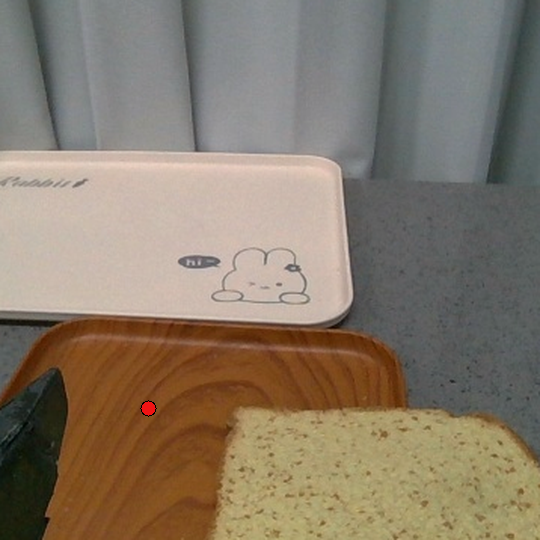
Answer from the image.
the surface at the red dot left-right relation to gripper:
Left.
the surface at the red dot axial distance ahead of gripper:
17.4 cm.
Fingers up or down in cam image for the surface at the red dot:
Down.
